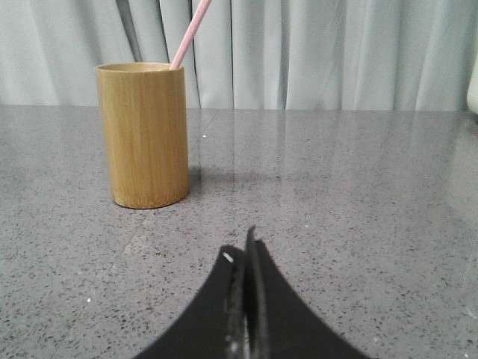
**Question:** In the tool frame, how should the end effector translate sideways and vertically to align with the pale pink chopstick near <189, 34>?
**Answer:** Go 0.047 meters left and 0.069 meters up.

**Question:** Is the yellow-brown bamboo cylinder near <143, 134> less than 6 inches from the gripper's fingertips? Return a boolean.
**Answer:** false

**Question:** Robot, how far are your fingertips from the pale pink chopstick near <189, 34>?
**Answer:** Looks like 0.266 meters.

